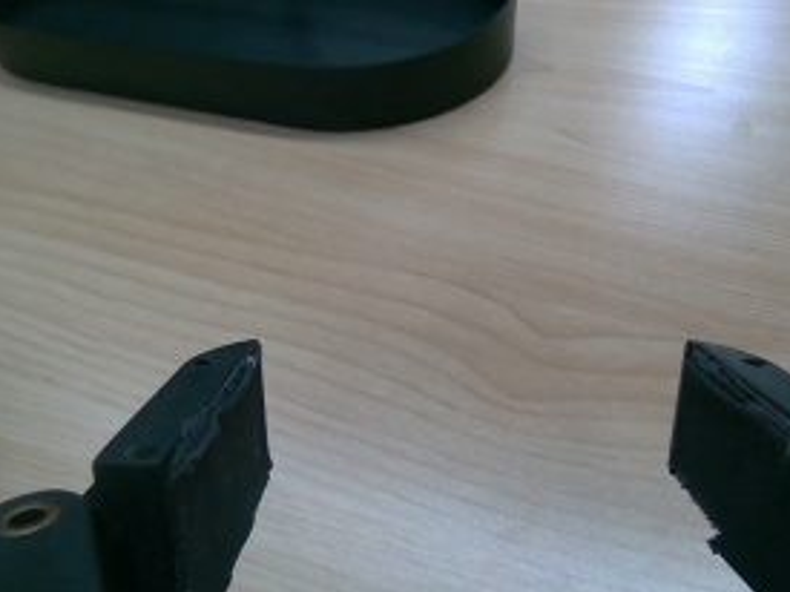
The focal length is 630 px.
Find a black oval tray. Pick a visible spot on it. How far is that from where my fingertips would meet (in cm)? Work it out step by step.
Where the fingertips would meet: at (464, 380), depth ~ 11.2 cm
Black oval tray: at (406, 64), depth ~ 24.9 cm
Forward = object depth - fingertip depth = 24.9 - 11.2 = 13.7 cm
Right of the fingertips ~ -1.2 cm
Down from the fingertips ~ -11.8 cm
Distance = sqrt(forward**2 + right**2 + down**2) = sqrt(13.7**2 + (-1.2)**2 + (-11.8)**2) = 18.1 cm
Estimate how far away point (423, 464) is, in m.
0.17
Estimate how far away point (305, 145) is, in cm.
26.6
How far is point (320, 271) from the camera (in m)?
0.22
